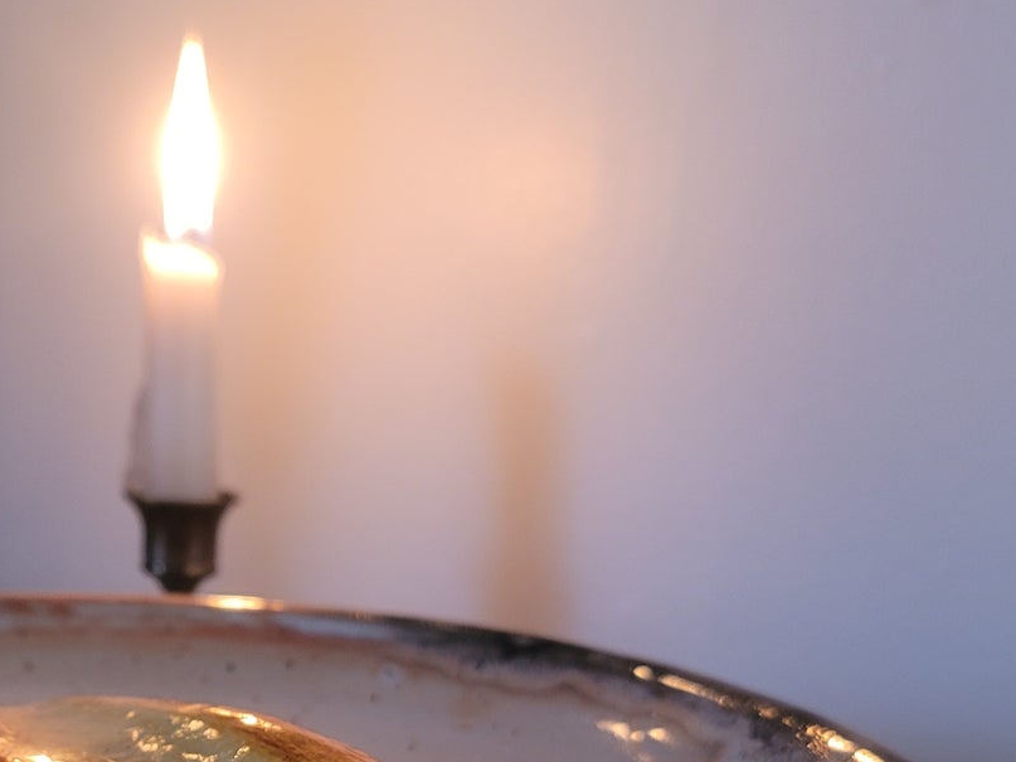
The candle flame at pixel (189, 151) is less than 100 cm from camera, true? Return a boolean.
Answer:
true
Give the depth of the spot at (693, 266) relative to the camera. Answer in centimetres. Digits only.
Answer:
57.3
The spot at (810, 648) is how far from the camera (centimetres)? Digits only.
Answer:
58.0
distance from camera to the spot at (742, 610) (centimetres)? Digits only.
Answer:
58.8
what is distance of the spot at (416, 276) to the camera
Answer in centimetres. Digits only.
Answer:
62.0
